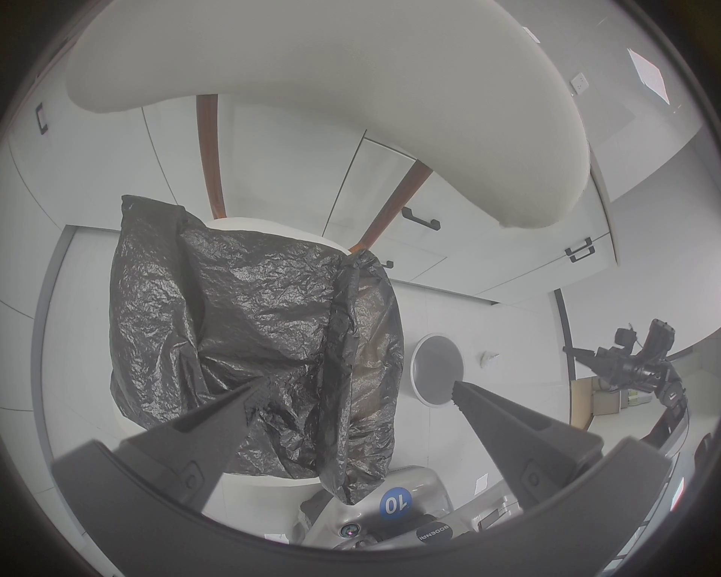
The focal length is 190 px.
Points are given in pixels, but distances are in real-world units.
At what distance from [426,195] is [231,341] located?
15.70 inches

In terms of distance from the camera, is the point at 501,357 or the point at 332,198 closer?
the point at 332,198

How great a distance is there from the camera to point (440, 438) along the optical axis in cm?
67.8

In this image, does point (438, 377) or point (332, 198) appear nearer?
point (332, 198)

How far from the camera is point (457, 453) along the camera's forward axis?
0.679 metres

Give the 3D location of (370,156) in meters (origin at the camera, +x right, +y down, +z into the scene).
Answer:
(0.019, -0.217, 0.282)

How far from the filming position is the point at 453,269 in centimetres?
63.1

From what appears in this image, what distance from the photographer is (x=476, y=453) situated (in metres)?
0.711

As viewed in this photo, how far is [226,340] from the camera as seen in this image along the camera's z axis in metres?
0.174

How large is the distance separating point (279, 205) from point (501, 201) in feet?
1.305

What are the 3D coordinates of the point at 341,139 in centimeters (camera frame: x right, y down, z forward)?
(-2.7, -22.8, 25.3)

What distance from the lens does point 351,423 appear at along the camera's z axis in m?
0.209

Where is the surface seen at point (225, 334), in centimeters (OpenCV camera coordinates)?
(-14.0, 4.8, 17.7)

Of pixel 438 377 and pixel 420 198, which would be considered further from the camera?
pixel 438 377

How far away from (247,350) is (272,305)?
6.5cm

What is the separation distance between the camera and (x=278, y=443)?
0.166 metres

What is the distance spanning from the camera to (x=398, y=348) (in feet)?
0.884

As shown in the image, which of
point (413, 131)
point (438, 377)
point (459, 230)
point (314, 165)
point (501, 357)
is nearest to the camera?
point (413, 131)

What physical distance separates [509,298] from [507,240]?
2.089 feet

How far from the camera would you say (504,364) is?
984mm

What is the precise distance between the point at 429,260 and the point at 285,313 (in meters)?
0.492

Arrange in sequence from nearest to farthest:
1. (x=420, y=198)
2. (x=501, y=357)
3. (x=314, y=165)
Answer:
(x=314, y=165) → (x=420, y=198) → (x=501, y=357)

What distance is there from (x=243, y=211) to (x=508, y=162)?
0.479 m
